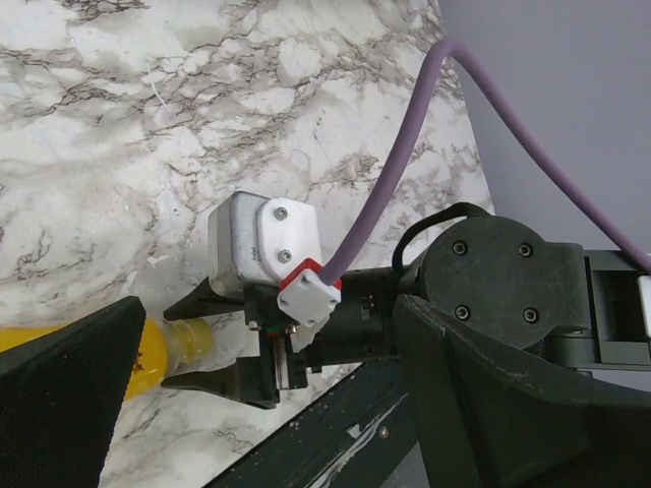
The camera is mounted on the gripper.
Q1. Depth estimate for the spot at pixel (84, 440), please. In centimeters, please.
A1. Its depth is about 10.1 cm.

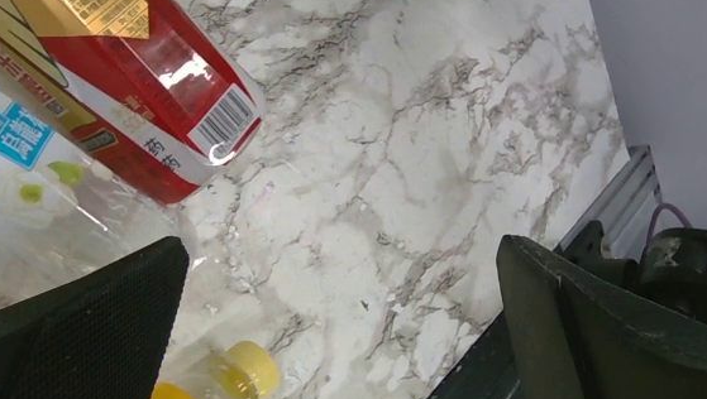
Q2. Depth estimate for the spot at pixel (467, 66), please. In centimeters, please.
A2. Its depth is about 47.2 cm.

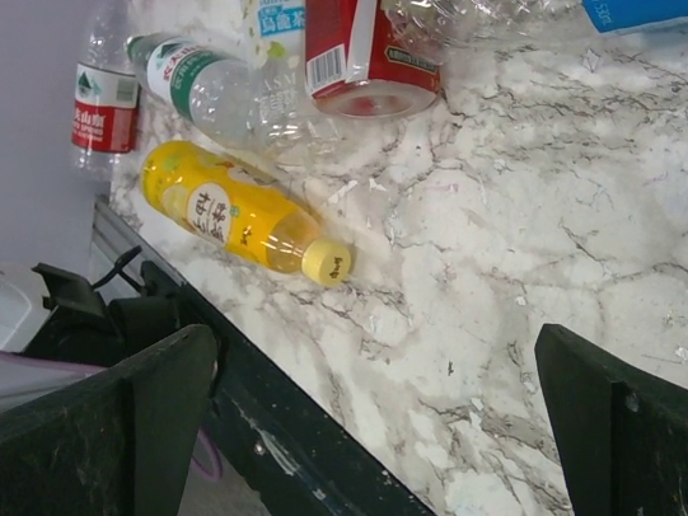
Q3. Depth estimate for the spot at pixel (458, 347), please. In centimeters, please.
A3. Its depth is about 31.9 cm.

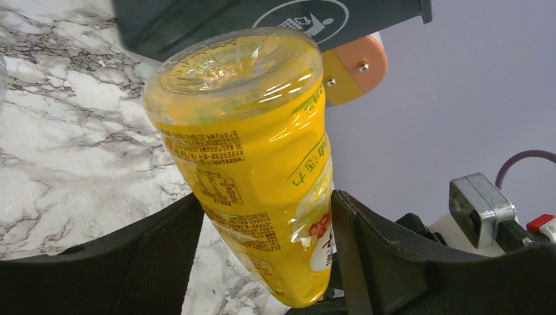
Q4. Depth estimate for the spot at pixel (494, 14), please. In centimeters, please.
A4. Its depth is about 69.7 cm.

